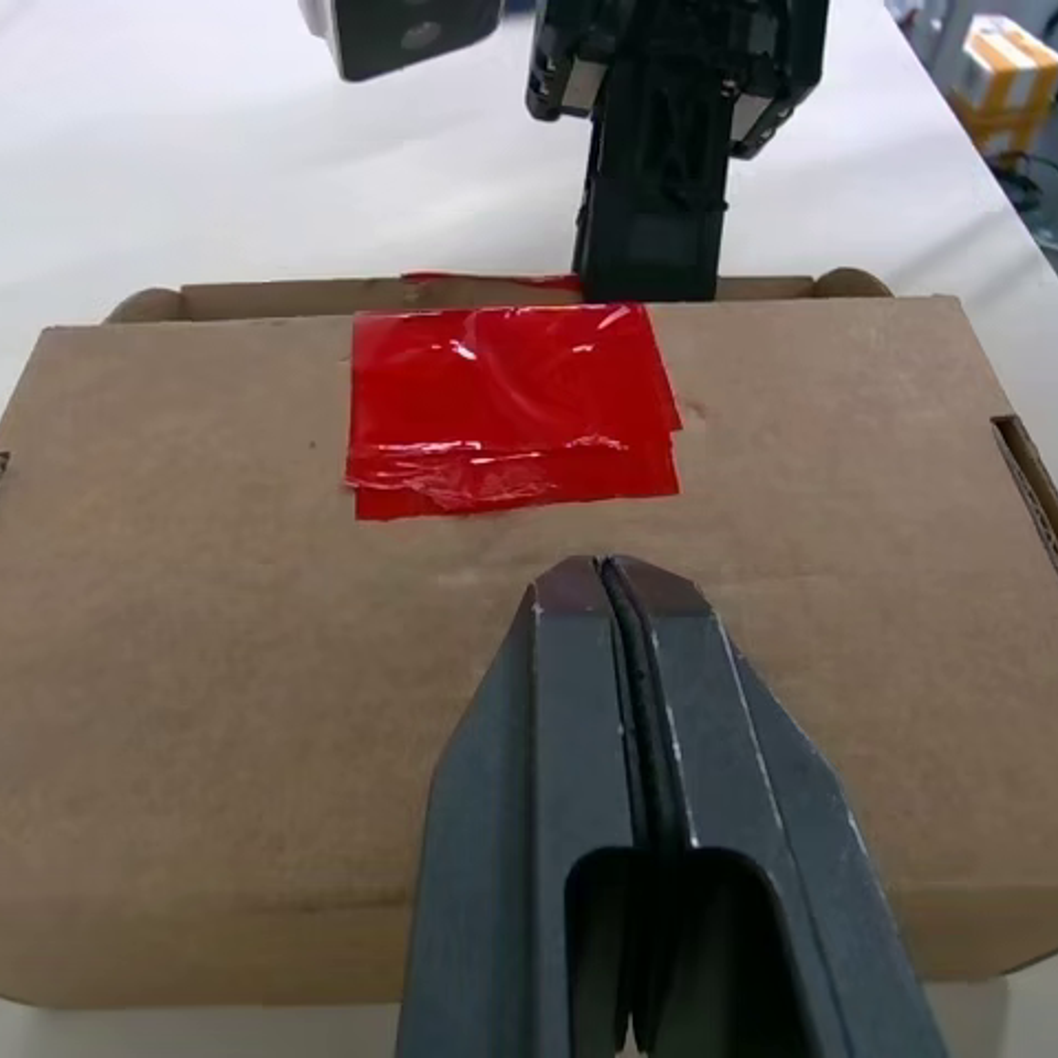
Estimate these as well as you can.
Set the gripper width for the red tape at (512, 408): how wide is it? I'd estimate 4.6 cm.
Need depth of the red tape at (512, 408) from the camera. Close to 12.3 cm.
